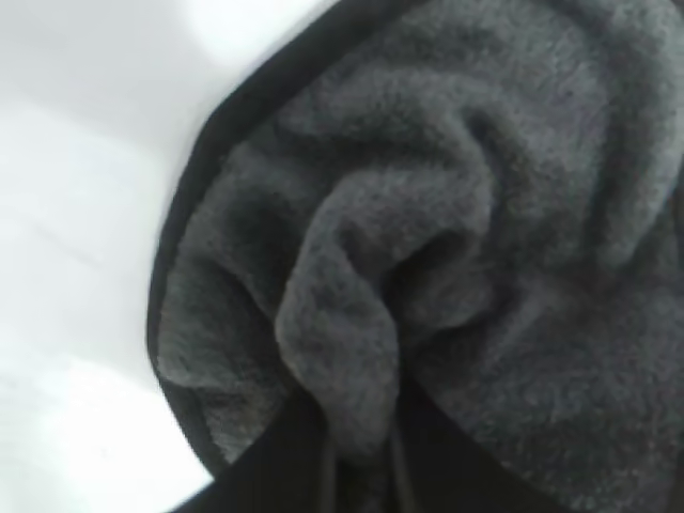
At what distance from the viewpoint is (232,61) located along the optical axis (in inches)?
4.81

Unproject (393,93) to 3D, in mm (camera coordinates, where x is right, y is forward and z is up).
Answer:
(11, 121, 33)

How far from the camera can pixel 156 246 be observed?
0.432ft

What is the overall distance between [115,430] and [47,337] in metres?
0.029

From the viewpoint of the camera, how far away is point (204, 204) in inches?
5.07

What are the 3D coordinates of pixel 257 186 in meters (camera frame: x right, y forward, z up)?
(-0.020, 0.127, 0.013)

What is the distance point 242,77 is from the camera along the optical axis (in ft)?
0.405

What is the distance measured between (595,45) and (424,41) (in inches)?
1.48

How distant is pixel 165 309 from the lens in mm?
132

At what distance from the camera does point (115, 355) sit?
137 millimetres

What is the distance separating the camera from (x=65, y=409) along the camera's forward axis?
0.139m

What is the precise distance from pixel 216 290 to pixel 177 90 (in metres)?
0.046

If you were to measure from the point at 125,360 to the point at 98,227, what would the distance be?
34 mm

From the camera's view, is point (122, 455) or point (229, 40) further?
point (122, 455)

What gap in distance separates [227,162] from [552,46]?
7.7cm

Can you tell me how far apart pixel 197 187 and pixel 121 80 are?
0.093 ft

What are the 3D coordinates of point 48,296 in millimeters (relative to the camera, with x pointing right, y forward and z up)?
(-72, 134, -13)

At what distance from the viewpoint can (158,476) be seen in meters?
0.142

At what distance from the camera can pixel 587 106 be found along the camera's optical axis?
0.412ft
